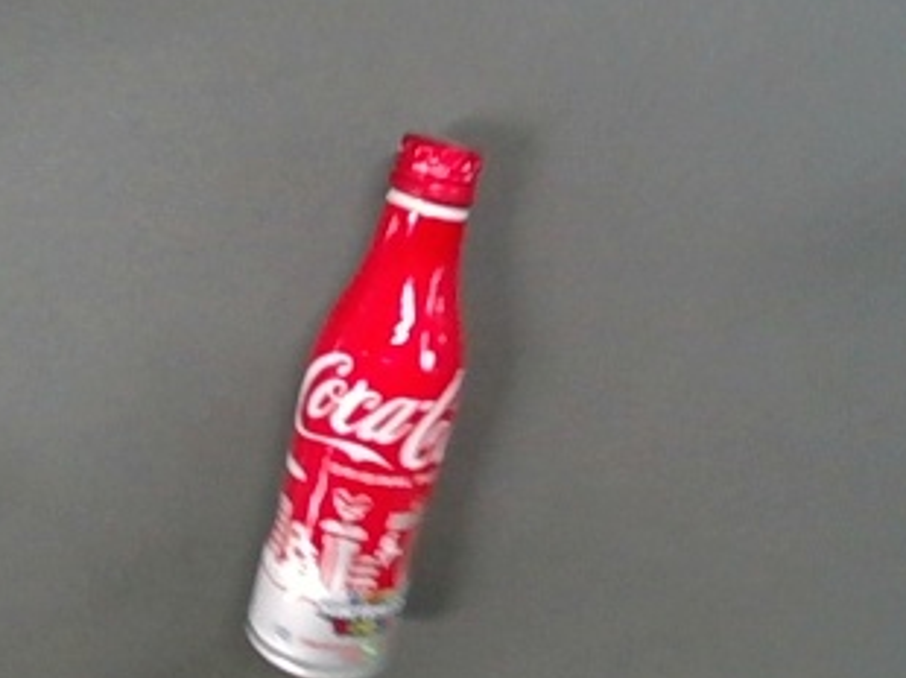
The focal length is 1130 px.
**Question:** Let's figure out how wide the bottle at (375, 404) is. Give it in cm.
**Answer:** Maybe 5.0cm.

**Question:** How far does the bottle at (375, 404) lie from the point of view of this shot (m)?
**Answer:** 0.351m.

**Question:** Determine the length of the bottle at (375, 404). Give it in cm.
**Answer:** Roughly 18.6cm.

